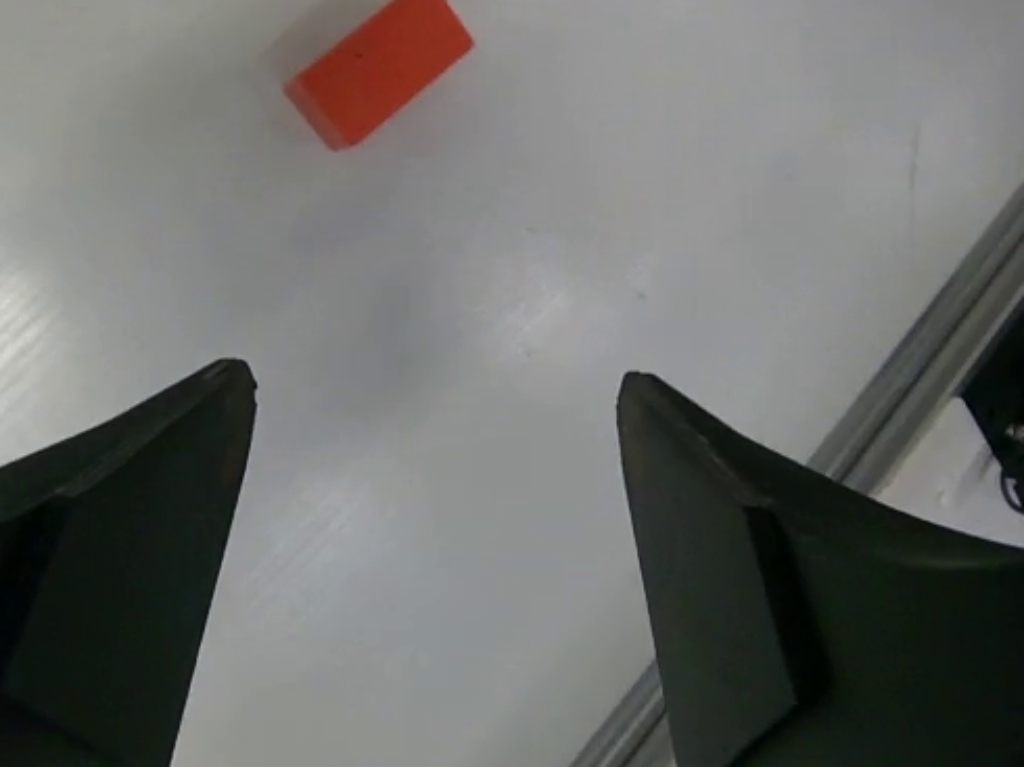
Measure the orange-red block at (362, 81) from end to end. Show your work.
Actual size ≈ 6.3 cm
Edge pixels: (311, 122), (452, 10)
Size in pixels = √((452 − 311)² + (122 − 10)²) = 180 px
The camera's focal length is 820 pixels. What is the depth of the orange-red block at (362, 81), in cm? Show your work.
Distance from the camera = focal length × actual size / size in pixels = 820 × 6.3 / 180 = 28.7 cm
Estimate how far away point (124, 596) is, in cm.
9.9
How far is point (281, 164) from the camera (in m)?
0.298
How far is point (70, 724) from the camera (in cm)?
8.6
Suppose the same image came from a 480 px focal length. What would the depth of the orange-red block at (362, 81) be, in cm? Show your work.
Distance from the camera = focal length × actual size / size in pixels = 480 × 6.3 / 180 = 16.8 cm
